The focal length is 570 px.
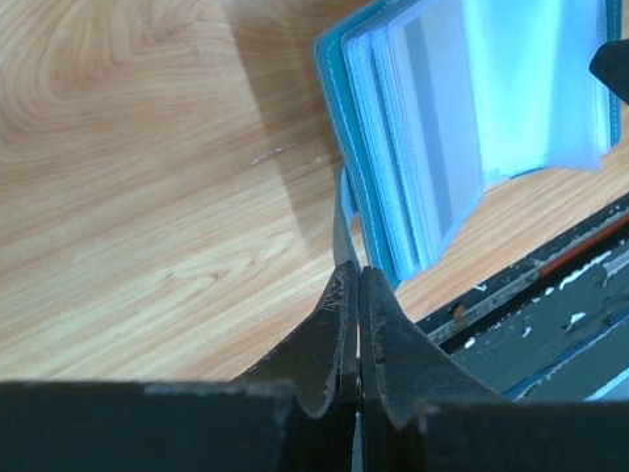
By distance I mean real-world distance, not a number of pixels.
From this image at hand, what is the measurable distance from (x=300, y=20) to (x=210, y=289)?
4.26 inches

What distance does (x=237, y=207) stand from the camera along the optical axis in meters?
0.219

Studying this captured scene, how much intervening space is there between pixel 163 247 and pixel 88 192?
0.033 m

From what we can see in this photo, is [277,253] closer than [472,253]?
Yes

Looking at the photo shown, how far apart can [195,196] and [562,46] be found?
0.508 ft

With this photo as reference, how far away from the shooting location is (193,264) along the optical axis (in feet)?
0.731

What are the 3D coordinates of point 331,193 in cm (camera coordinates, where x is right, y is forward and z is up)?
(0.7, 23.4, 1.7)

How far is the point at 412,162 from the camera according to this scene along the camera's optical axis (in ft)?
0.647

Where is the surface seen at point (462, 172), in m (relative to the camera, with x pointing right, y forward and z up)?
(0.060, 0.226, 0.026)

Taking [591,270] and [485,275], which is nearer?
[485,275]

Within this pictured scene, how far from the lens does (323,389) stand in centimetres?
7.5

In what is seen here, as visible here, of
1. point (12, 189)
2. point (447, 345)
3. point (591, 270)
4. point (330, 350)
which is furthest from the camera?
point (591, 270)

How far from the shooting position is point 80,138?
0.187 metres

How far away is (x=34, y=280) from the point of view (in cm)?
20.1

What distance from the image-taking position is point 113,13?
17.5cm

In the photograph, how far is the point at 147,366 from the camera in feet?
0.768

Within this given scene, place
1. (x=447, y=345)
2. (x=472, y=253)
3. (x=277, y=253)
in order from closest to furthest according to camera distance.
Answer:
1. (x=277, y=253)
2. (x=472, y=253)
3. (x=447, y=345)

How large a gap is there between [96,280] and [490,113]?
0.545ft

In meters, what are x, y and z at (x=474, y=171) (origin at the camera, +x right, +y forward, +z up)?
(0.068, 0.234, 0.027)

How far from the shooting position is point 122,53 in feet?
0.593

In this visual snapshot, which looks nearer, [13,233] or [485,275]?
[13,233]

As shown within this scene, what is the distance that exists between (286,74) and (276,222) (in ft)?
0.193

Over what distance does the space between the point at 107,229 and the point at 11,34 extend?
68 millimetres
